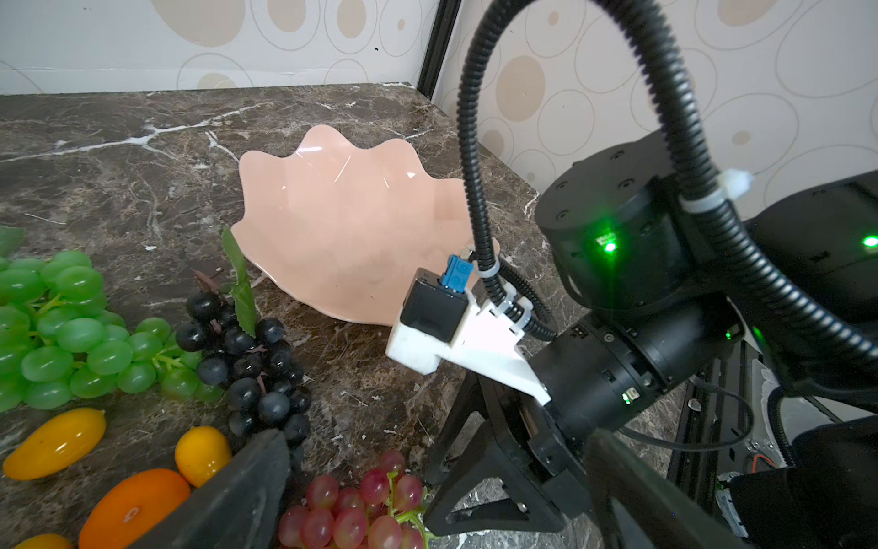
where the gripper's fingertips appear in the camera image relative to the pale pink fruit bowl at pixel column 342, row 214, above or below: below
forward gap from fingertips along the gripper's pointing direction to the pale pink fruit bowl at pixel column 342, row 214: 0.29 m
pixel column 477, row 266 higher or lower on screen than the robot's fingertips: higher
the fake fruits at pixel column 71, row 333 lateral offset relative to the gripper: 0.21 m to the left
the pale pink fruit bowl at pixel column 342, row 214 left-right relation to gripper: left
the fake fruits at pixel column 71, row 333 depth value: 0.17 m
